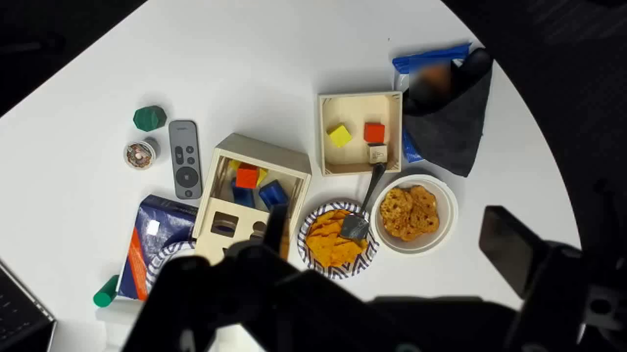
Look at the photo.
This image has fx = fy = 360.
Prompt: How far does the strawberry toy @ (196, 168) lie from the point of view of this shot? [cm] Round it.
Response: not in this picture

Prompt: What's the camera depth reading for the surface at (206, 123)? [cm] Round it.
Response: approx. 62 centimetres

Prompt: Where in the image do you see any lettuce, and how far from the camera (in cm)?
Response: not found

